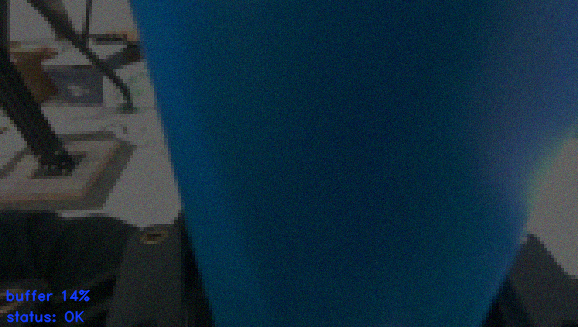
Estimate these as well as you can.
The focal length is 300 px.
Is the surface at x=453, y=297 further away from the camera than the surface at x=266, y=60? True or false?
True.

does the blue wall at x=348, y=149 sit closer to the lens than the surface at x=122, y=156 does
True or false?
True.

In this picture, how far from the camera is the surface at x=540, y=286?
2.5 inches.

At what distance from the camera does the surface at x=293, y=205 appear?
1.9 inches.

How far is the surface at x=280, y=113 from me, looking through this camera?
1.6 inches.

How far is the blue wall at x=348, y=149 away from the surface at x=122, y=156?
66.1 inches.

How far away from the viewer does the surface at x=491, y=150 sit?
1.7 inches.

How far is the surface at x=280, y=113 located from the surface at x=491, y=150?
1.2 inches.

